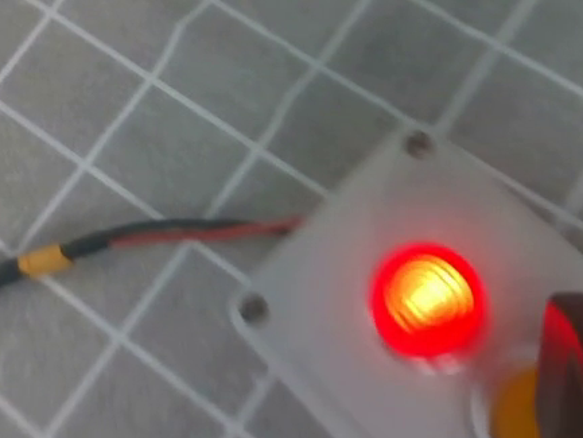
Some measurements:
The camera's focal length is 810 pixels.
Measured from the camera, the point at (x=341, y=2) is 30.2 centimeters away.
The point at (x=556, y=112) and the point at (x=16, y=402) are 20.8 centimeters apart.
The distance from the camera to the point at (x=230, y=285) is 27.7 centimeters.
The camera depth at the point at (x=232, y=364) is 27.0 centimeters.
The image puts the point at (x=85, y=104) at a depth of 30.5 centimeters.
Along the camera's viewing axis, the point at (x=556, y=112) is 27.9 centimeters out.
